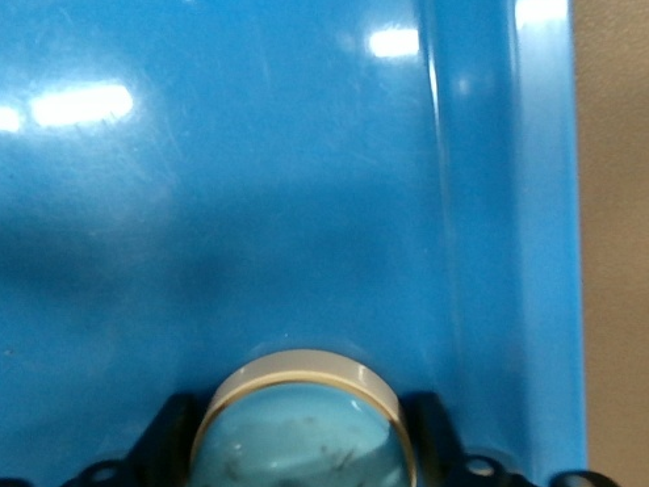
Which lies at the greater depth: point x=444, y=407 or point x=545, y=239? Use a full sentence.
Checking point x=444, y=407 against point x=545, y=239, the farther from the camera turns out to be point x=444, y=407.
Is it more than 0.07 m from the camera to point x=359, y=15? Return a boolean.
True
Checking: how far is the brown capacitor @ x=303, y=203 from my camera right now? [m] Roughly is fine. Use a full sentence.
I can't tell, because I don't see any brown capacitor.
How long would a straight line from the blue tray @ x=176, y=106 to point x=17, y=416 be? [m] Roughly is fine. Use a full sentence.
Measured in 3D, the distance from the blue tray @ x=176, y=106 to point x=17, y=416 is 0.11 m.
